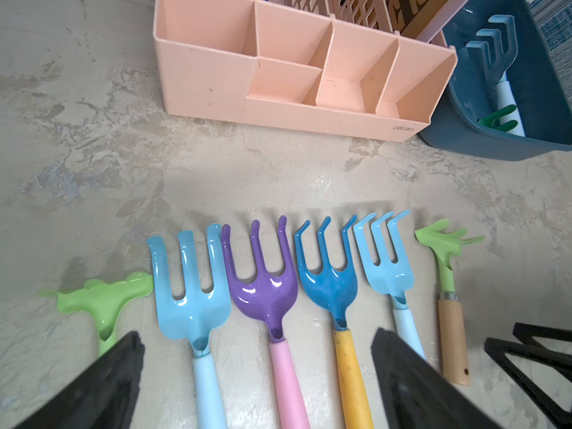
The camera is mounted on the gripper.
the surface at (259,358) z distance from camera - 9 inches
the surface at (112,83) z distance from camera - 9 inches
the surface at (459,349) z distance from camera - 11 inches
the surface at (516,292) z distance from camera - 14 inches
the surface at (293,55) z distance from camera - 10 inches
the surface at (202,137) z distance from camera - 10 inches
